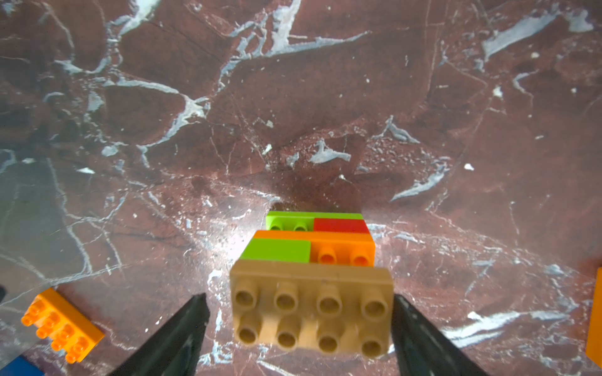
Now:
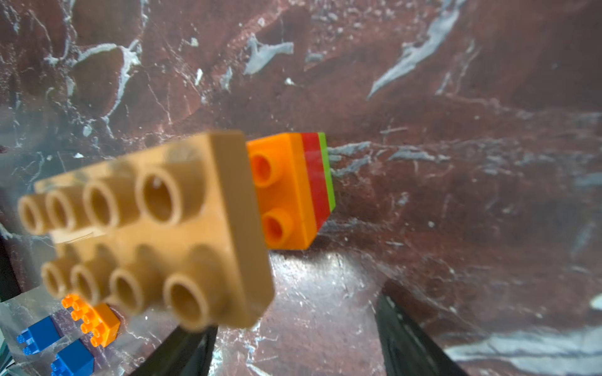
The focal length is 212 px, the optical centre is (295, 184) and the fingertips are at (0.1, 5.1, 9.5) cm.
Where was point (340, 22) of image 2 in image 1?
[383, 155]
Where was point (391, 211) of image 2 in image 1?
[389, 265]
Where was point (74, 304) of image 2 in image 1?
[45, 320]
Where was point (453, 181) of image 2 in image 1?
[423, 254]
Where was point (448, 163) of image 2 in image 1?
[423, 245]
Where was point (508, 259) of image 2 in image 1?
[440, 294]
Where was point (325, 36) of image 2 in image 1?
[373, 159]
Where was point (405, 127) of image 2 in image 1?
[406, 222]
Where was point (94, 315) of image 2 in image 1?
[74, 330]
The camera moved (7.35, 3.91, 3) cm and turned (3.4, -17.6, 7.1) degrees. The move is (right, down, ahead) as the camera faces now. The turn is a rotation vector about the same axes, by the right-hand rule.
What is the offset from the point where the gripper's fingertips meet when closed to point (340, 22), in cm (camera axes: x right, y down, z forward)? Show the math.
Match in image 1: (383, 155)
Lens distortion: small
Without the rotation = (383, 155) rotated by (-3.4, 17.6, -7.1) degrees = (467, 146)
Shift in x = 467 − 340 = 127 px
Pixels from centre = 467 − 295 = 172 px
Depth = (focal length × move right − pixels from centre × move ahead) / shift = (212 × 7.35 − 172 × 3) / 127 = (1558.2 − 516) / 127 = 1042.2 / 127 = 8.2 cm
Right of the camera ≈ 1.7 cm
Down from the camera ≈ -5.8 cm
Offset = (right, down, depth) − fingertips = (1.7, -5.8, 8.2) − (0.1, 5.1, 9.5) = (1.6, -10.9, -1.3) cm
Between the fingers? no
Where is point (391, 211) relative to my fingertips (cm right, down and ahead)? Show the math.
Match in image 1: (389, 265)
Lens distortion: small
Without the rotation = (389, 265) rotated by (-3.4, 17.6, -7.1) degrees = (501, 281)
Shift in x = 501 − 391 = 110 px
Pixels from centre = 501 − 295 = 206 px
Depth = (focal length × move right − pixels from centre × move ahead) / shift = (212 × 7.35 − 206 × 3) / 110 = (1558.2 − 618) / 110 = 940.2 / 110 = 8.5 cm
Right of the camera = (x − centre x) × depth / focal length = (391 − 295) × 8.5 / 212 = 3.8 cm
Down from the camera = (y − centre y) × depth / focal length = (211 − 184) × 8.5 / 212 = 1.1 cm
Offset = (right, down, depth) − fingertips = (3.8, 1.1, 8.5) − (0.1, 5.1, 9.5) = (3.7, -4.0, -1.0) cm
Between the fingers? no
